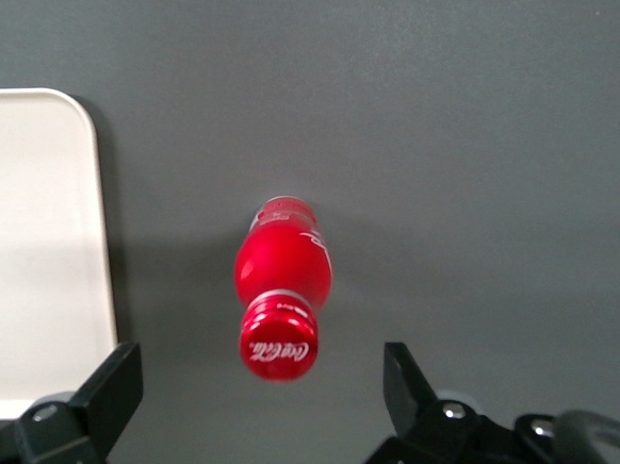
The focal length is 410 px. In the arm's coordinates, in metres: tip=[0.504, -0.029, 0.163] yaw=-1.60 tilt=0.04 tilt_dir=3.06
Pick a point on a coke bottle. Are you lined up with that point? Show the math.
Coke bottle: at (281, 285)
Going straight down, the gripper lands at: (258, 349)
Error right in the picture: about 0.008 m
Error up in the picture: about 0.019 m
Picture right, in the arm's axes = (cos(yaw), sin(yaw)) = (cos(-1.60), sin(-1.60)) = (-0.029, -1.000)
Picture up, in the arm's axes = (-sin(yaw), cos(yaw)) = (1.000, -0.029)
Move = error right * picture right + error up * picture up = 0.008 * (-0.029, -1.000) + 0.019 * (1.000, -0.029) = (0.019, -0.009) m
Goal = tip + move = (0.504, -0.029) + (0.019, -0.009) = (0.523, -0.038) m
Length of the move = sqrt(0.019^2 + (-0.009)^2) = 0.021 m
Lined up (within 0.02 m)? 0.021 >= 0.02, so no
